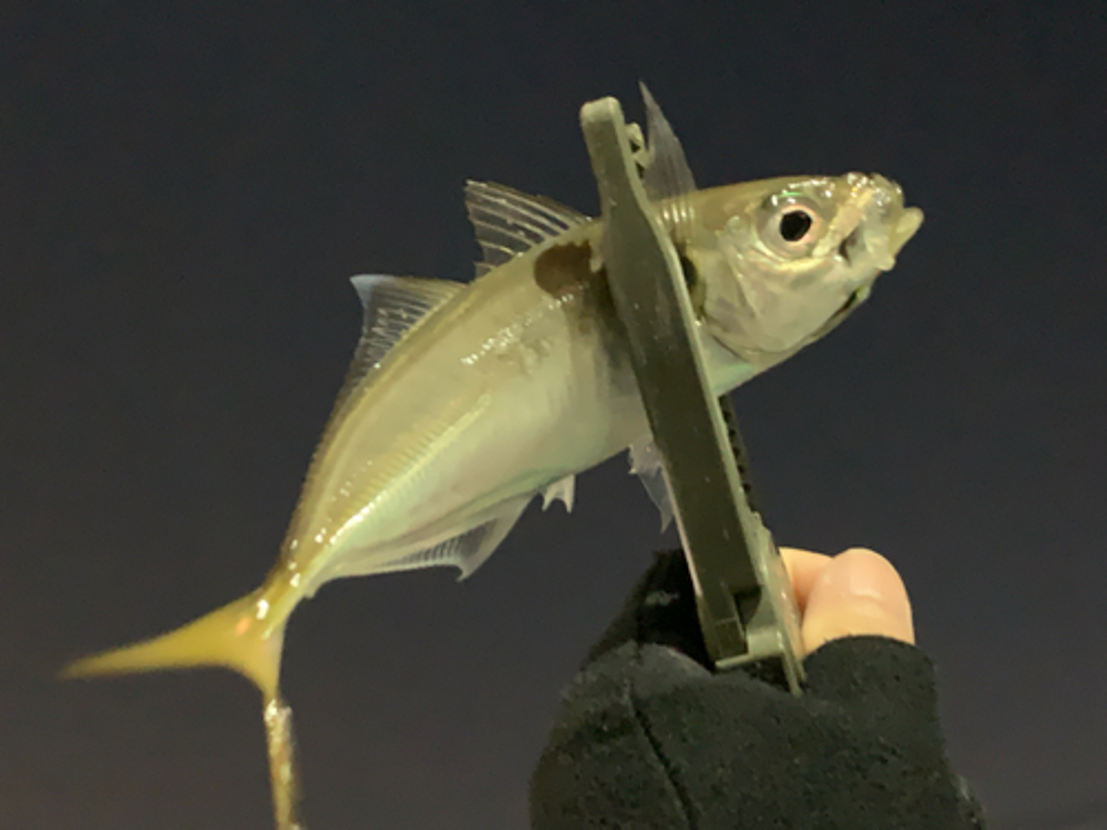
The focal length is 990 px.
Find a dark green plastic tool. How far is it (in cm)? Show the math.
Position in the image: (691, 421)
Opposite edges: (594, 102), (793, 691)
Size in the image = √((793 - 594)² + (691 - 102)²) = 622 px
Physical size ≈ 11.5 cm
Distance = focal length × physical size / size in the image = 990 × 11.5 / 622 = 18.3 cm
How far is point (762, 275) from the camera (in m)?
0.19
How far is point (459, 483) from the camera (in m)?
0.20
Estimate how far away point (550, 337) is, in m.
0.20
